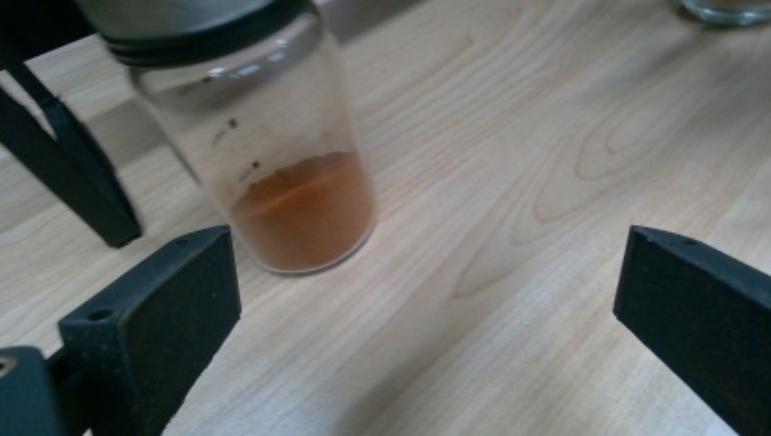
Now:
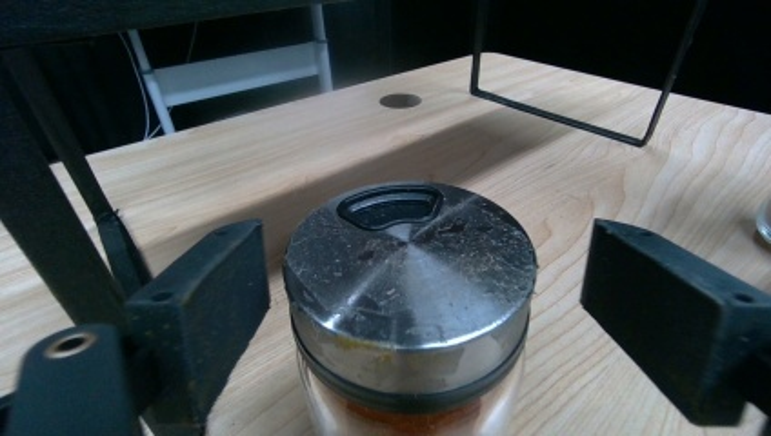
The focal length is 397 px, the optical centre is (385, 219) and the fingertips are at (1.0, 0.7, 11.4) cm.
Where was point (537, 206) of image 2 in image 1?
[462, 23]
